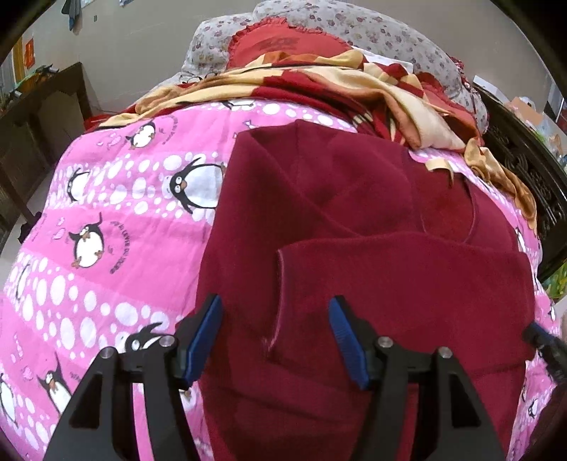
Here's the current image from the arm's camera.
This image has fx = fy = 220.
How far away does pixel [231, 208] sit from the point where this was shot?

Maybe 12.9 centimetres.

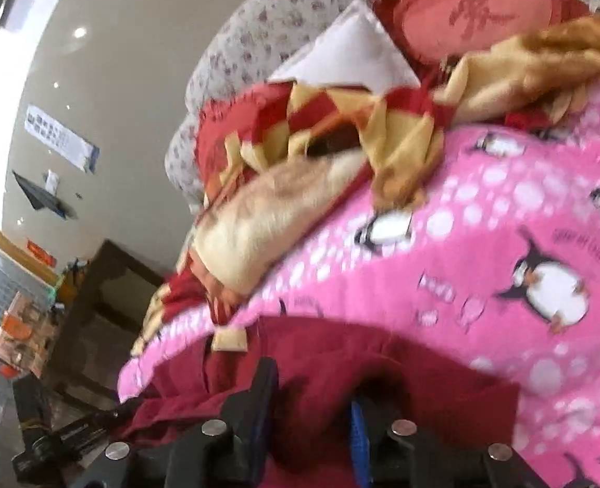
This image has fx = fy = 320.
How far away does pixel [540, 197] sit from the point where this was shot?

Maybe 14.9 centimetres.

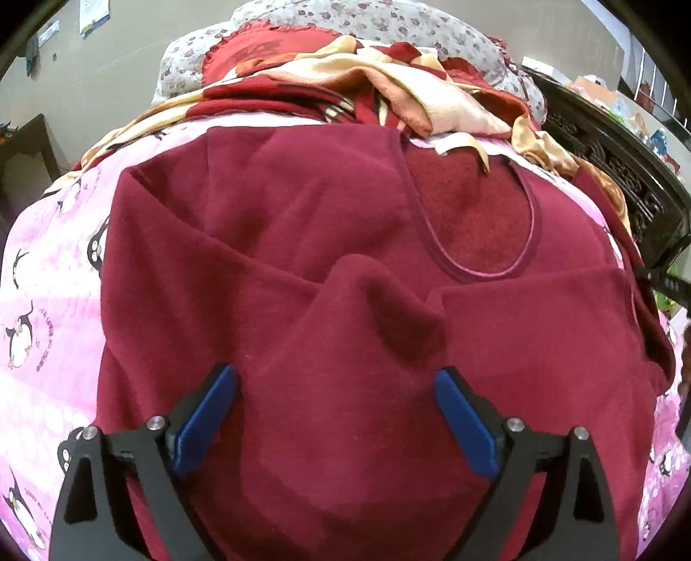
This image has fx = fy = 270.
How far away does pixel [507, 362] sit from the point where this was shot?

Maybe 10.7 centimetres.

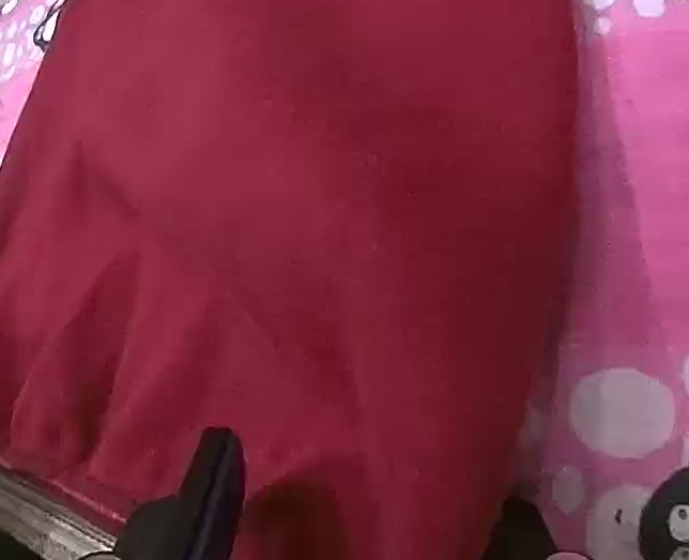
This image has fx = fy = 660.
How far away does pixel [379, 294] sit from the point where this was shot?

Maybe 13.0 centimetres.

